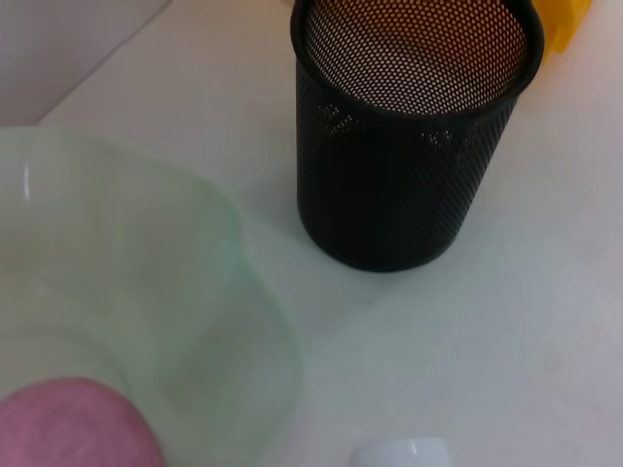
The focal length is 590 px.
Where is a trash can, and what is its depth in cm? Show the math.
Pixel: (380, 185)
Edges: (297, 135), (500, 135)
Size in the image = 500 - 297 = 203 px
Physical size: about 7.4 cm
Depth = focal length * physical size / size in the image = 590 * 7.4 / 203 = 21.5 cm
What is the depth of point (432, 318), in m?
0.255
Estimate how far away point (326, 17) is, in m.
0.217
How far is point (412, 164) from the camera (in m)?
0.200
